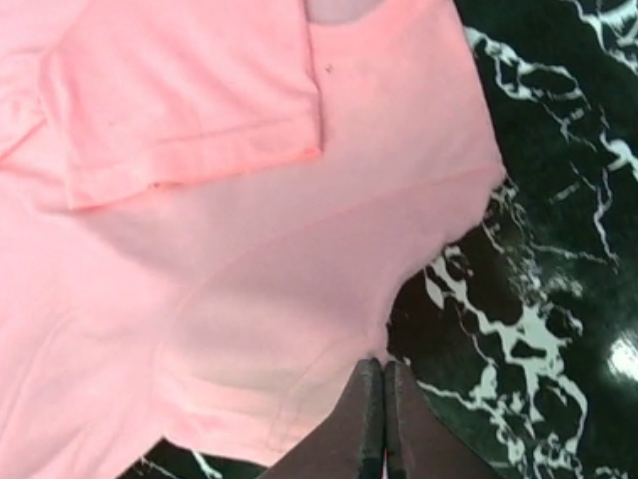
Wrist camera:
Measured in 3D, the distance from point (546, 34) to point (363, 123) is 10.1 cm.
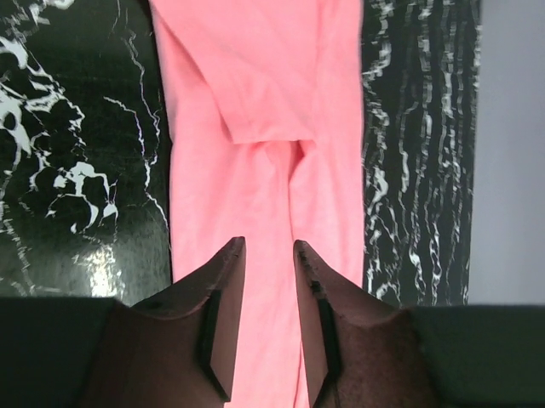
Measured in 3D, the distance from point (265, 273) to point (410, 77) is 30.9 cm.
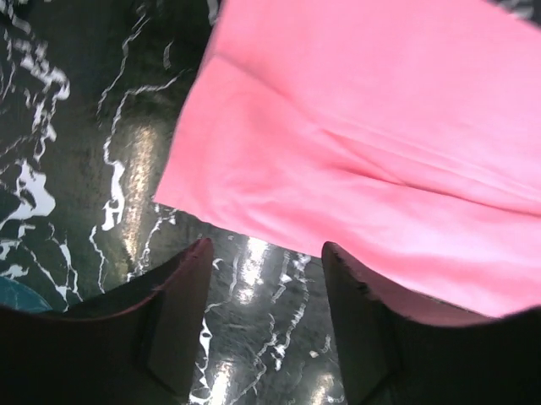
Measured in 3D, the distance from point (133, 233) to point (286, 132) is 13.4 cm.
